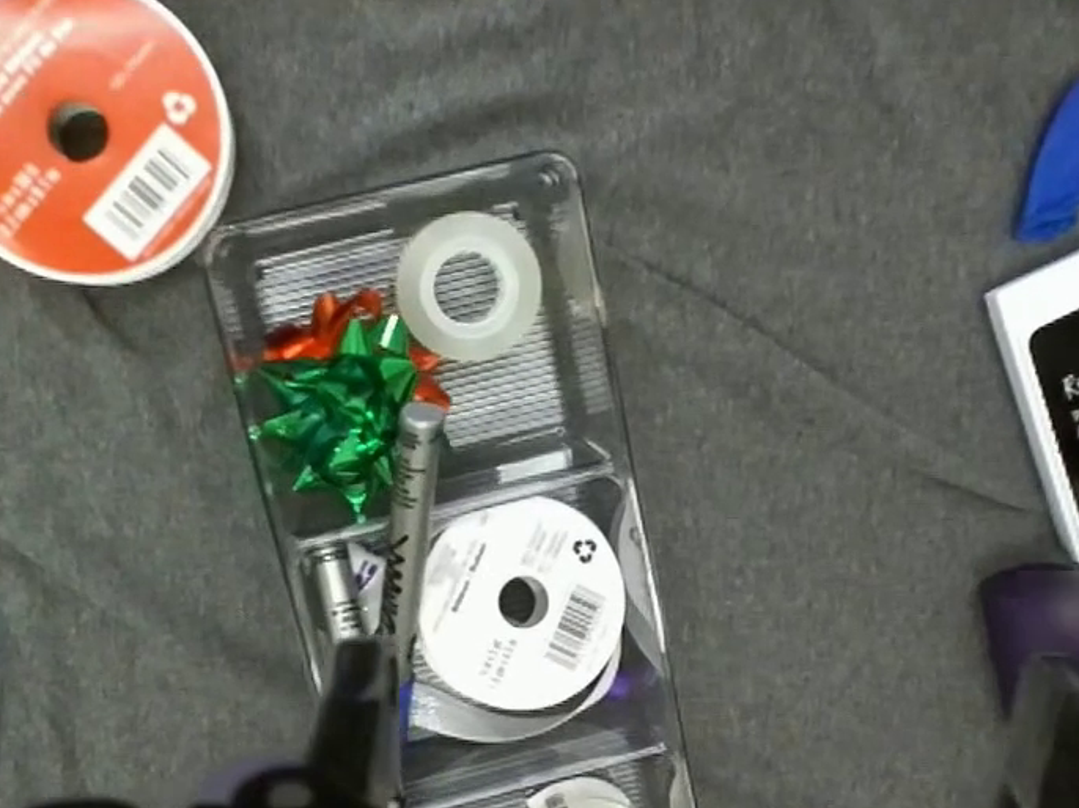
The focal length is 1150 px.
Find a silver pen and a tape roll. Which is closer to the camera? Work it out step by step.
Silver pen: at (419, 429), depth: about 37.5 cm
Tape roll: at (469, 233), depth: about 42.2 cm
Compare the depths: 37.5 < 42.2
Answer: silver pen
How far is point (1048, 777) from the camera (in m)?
0.152
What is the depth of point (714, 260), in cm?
45.2
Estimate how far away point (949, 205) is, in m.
0.457
